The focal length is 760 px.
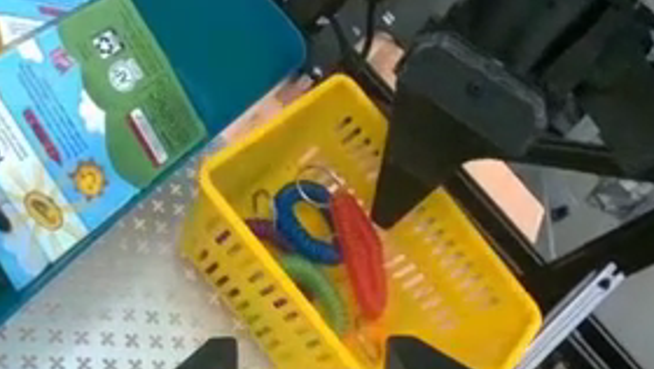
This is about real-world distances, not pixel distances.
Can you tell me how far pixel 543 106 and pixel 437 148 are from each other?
8.1 centimetres

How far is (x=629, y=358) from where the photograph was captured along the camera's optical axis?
848mm

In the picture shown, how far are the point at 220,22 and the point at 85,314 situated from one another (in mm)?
167

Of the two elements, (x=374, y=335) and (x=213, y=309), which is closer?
(x=213, y=309)

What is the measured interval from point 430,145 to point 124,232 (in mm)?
143

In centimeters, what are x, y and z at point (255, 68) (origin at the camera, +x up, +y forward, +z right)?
(5.9, 39.0, -3.8)

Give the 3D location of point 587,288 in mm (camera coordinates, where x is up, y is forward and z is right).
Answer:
(-98, 724, 239)

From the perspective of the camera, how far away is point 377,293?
382 mm

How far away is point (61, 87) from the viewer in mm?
285

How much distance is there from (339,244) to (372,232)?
0.019 metres

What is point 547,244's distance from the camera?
0.882 meters

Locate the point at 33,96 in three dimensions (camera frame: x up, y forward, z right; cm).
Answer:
(3.3, 27.6, -11.0)

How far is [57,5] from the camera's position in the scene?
329mm

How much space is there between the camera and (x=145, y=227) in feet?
1.116

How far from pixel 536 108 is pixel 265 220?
148 mm

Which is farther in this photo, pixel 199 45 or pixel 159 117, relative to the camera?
pixel 199 45

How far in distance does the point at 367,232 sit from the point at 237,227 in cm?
9.9

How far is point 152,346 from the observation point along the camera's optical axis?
0.311 meters

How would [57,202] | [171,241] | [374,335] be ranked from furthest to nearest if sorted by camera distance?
[374,335], [171,241], [57,202]

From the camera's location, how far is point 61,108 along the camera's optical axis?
0.284 m

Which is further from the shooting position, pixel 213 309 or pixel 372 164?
pixel 372 164

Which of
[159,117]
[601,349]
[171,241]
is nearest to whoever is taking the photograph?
[159,117]

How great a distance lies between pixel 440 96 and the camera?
275mm
